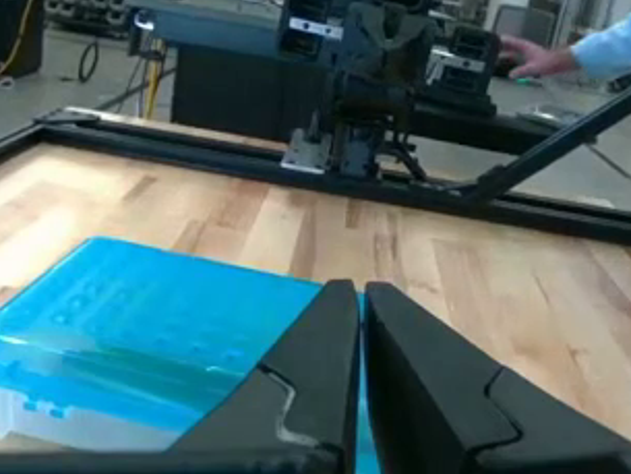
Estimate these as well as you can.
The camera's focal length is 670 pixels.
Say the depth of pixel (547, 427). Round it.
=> About 6 centimetres.
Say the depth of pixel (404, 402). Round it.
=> About 8 centimetres.
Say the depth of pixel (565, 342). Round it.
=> About 46 centimetres.
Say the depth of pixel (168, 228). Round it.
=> About 51 centimetres.
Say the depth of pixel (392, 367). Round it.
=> About 8 centimetres.
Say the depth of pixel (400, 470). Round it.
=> About 8 centimetres.
